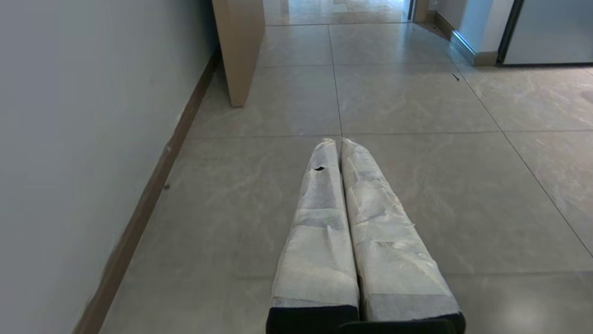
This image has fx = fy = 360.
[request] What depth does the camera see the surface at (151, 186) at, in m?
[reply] 1.08 m
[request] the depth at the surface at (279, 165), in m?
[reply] 1.22 m
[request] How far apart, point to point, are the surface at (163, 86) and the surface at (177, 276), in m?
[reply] 0.63 m
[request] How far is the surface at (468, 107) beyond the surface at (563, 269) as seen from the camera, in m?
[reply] 0.59 m
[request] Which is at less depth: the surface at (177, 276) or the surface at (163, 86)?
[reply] The surface at (177, 276)
